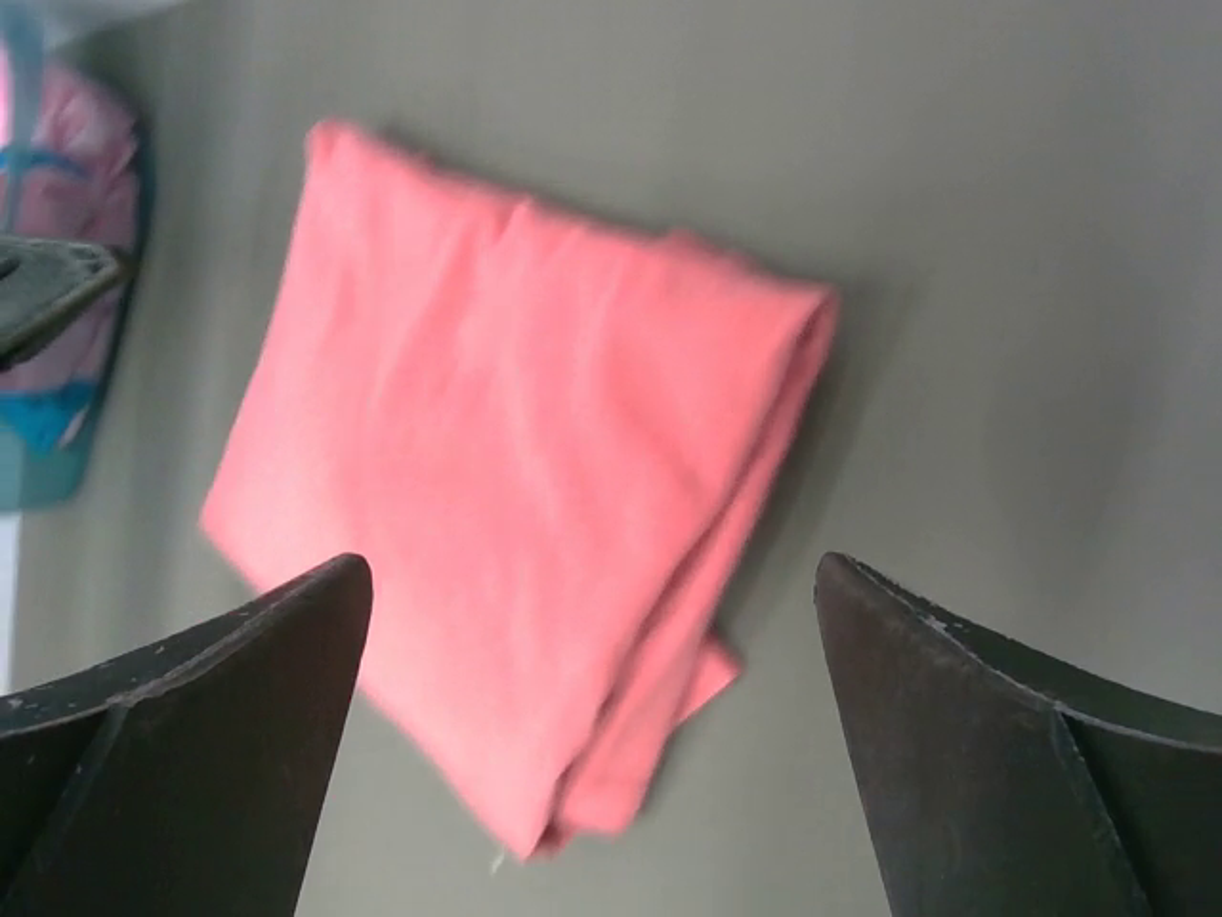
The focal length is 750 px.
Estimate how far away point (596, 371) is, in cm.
24.5
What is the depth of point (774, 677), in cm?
23.5
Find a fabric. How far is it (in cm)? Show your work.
Position in the image: (531, 405)
Edges: (424, 747), (578, 219)
Apparent size = √((578 - 424)² + (747 - 219)²) = 550 px
True size ≈ 20.3 cm
Depth = focal length × true size / apparent size = 750 × 20.3 / 550 = 27.7 cm
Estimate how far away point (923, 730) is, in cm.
10.1
